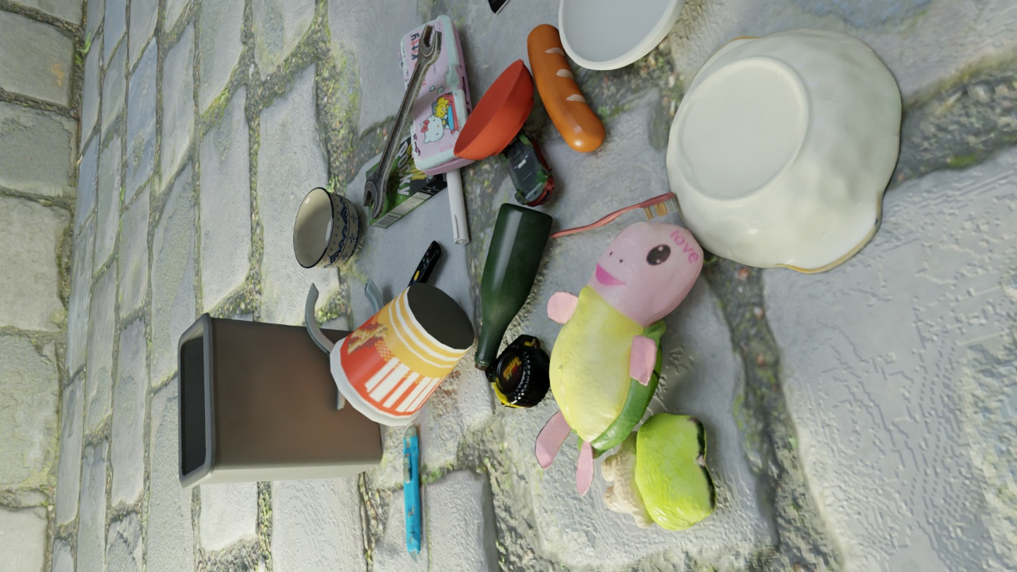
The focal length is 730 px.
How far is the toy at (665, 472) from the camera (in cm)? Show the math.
Endpoints: (664, 412), (664, 529)
Physical size ≈ 9.5 cm
Size in the image = 529 − 412 = 117 px
Distance from the camera = focal length × physical size / size in the image = 730 × 9.5 / 117 = 59.3 cm
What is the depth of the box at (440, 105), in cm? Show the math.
Endpoints: (428, 22), (448, 172)
Physical size ≈ 18.2 cm
Size in the image = √((448 − 428)² + (172 − 22)²) = 151 px
Distance from the camera = focal length × physical size / size in the image = 730 × 18.2 / 151 = 88.0 cm
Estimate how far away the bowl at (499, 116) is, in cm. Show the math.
Endpoints: (522, 60), (458, 156)
Physical size ≈ 12.3 cm
Size in the image = √((522 − 458)² + (156 − 60)²) = 115 px
Distance from the camera = focal length × physical size / size in the image = 730 × 12.3 / 115 = 78.1 cm
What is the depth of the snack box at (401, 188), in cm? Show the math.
Endpoints: (377, 227), (438, 174)
Physical size ≈ 10.4 cm
Size in the image = √((438 − 377)² + (227 − 174)²) = 81 px
Distance from the camera = focal length × physical size / size in the image = 730 × 10.4 / 81 = 93.7 cm
